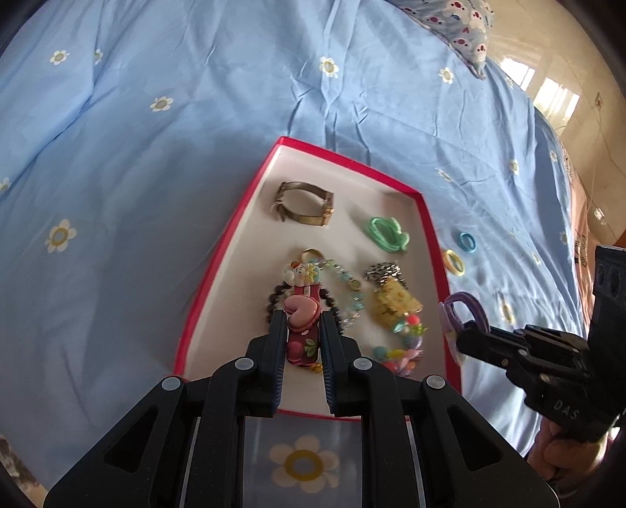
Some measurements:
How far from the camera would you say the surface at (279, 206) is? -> That's 22.9 centimeters.
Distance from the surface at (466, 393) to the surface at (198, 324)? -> About 24.3 centimeters, straight-line.
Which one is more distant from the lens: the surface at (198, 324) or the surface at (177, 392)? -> The surface at (198, 324) is farther.
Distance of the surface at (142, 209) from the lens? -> Approximately 21.4 centimeters.
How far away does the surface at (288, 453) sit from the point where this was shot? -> 12.1 centimeters from the camera.
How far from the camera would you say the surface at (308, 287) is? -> About 13.2 centimeters from the camera.
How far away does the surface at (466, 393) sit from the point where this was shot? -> Approximately 16.4 centimeters.
